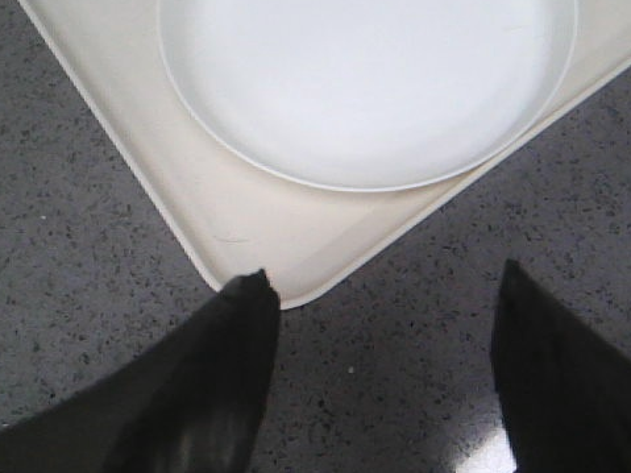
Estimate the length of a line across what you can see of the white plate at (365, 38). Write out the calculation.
True size ≈ 18.3 cm
Edges: (161, 39), (573, 39)
Apparent size = 573 - 161 = 412 px
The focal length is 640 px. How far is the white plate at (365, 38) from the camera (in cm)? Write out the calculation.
Distance = focal length · true size / apparent size = 640 · 18.3 / 412 = 28.4 cm
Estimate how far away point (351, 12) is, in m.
0.31
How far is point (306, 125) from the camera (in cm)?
28.7
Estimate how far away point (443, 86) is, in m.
0.29
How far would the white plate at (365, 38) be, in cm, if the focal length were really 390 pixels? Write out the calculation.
Distance = focal length · true size / apparent size = 390 · 18.3 / 412 = 17.3 cm
